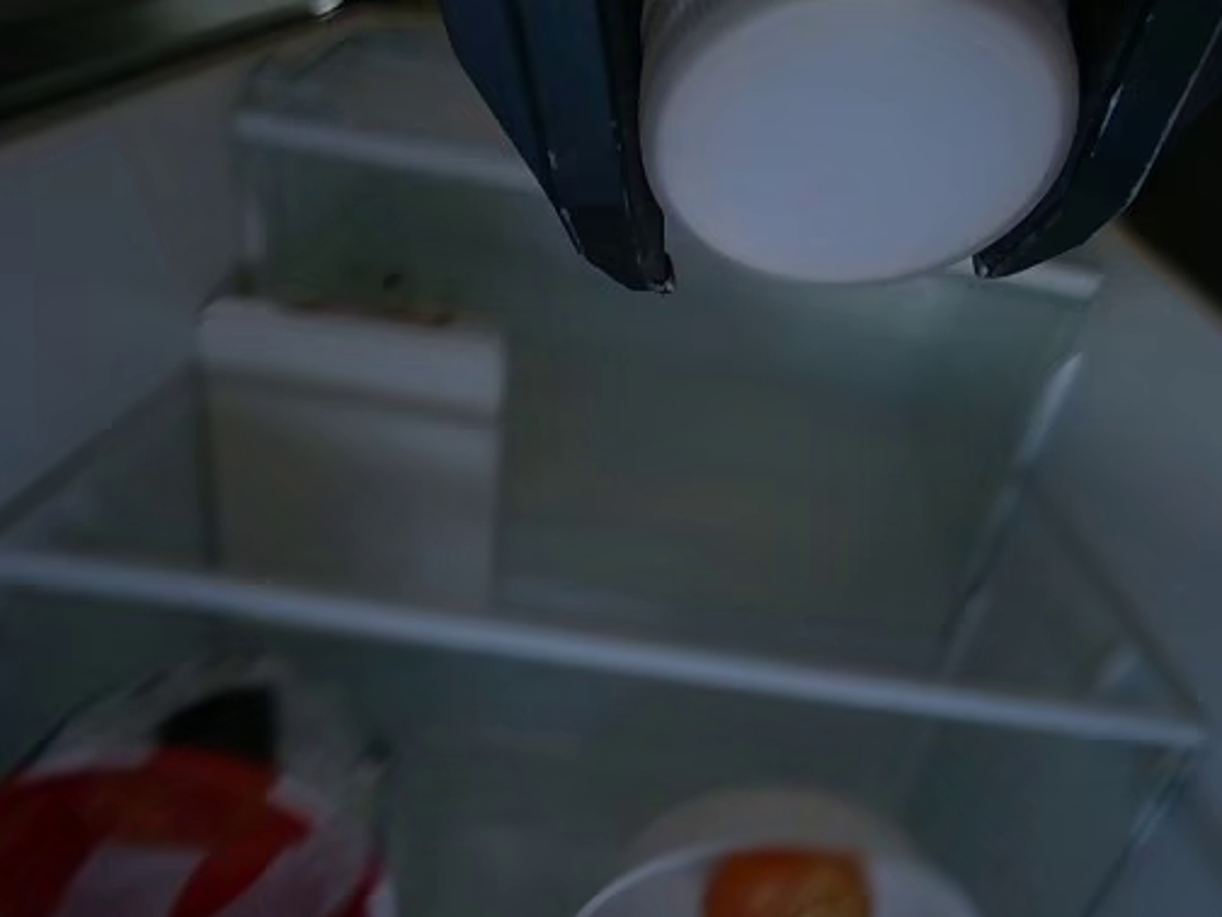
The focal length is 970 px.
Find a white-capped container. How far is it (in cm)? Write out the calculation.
Pixel: (859, 86)
Endpoints: (646, 47), (1070, 47)
Size in the image = 1070 − 646 = 424 px
True size ≈ 3.2 cm
Distance from the camera = focal length × true size ÷ size in the image = 970 × 3.2 ÷ 424 = 7.3 cm
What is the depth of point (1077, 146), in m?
0.08
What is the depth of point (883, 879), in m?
0.34
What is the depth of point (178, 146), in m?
0.39
